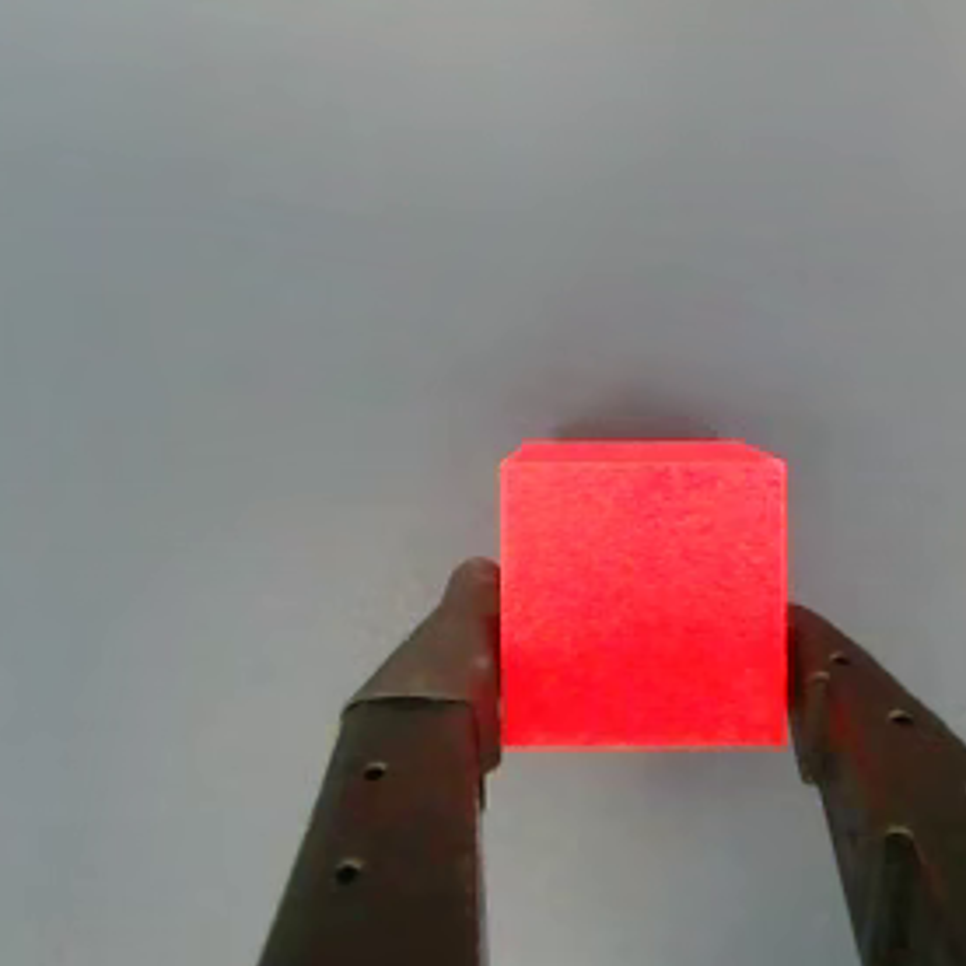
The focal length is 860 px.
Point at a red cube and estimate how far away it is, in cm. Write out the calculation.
Location: (642, 589)
Endpoints: (502, 594), (789, 594)
Apparent span = 789 − 502 = 287 px
Actual span ≈ 3.8 cm
Depth = focal length × actual span ÷ apparent span = 860 × 3.8 ÷ 287 = 11.4 cm
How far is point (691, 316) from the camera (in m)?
0.149
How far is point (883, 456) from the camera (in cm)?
14.9
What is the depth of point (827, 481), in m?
0.148
